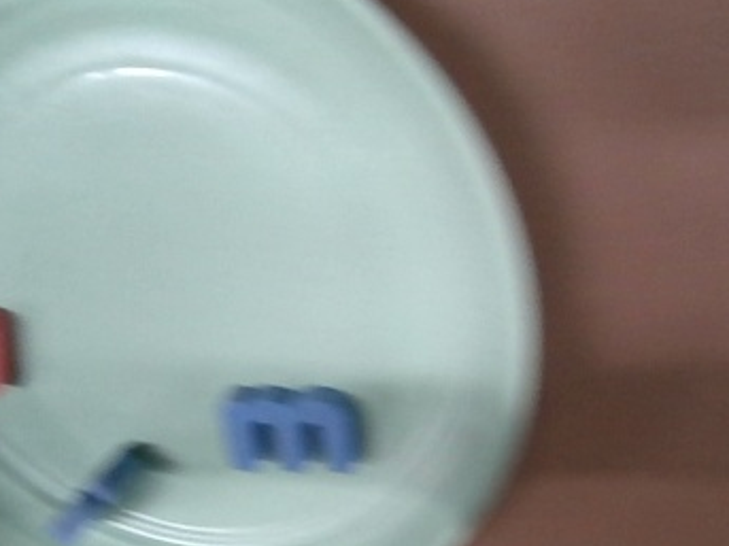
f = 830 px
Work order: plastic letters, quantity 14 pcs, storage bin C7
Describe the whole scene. A pale green plate sits on a brown surface, cut off by the left side of the view. On it are a blue piece shaped like the letter m and a slim blue object with a dark end. Part of a red object shows at the left edge.
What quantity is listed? The listed quantity is 14 pcs.
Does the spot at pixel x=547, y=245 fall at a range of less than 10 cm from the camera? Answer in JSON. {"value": false}
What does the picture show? It shows a pale green plate on a brown surface, holding a blue m-shaped piece, a slim blue and dark object, and part of something red.
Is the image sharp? No, it's blurry.
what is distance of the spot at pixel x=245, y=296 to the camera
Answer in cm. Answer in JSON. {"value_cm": 22.7}
